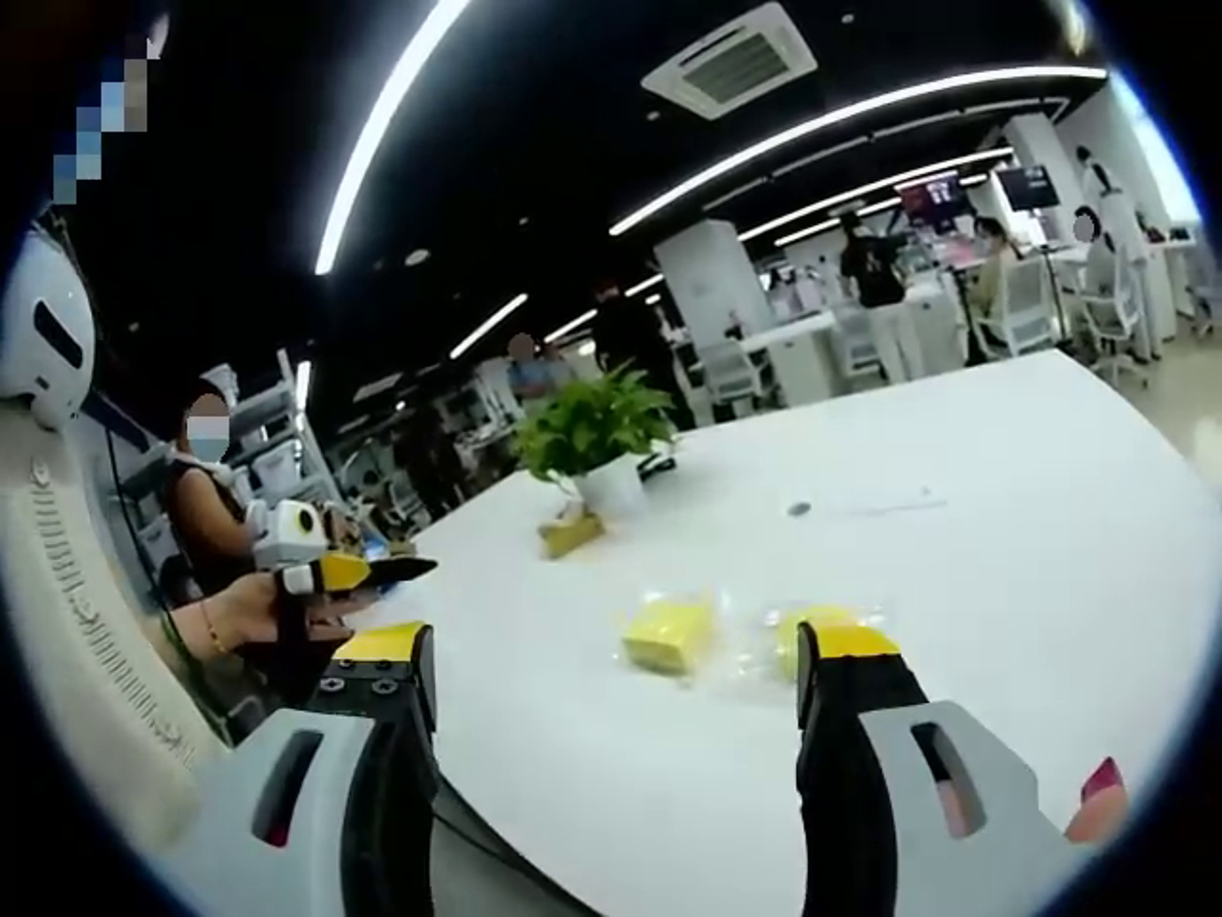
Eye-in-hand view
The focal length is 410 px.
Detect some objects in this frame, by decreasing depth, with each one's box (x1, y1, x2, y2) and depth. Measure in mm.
1. white office chair: [697, 338, 766, 416]; 3480 mm
2. white office chair: [832, 302, 882, 380]; 2666 mm
3. green potted plant: [516, 369, 672, 516]; 801 mm
4. yellow block: [624, 600, 714, 674]; 400 mm
5. yellow block: [777, 606, 899, 680]; 328 mm

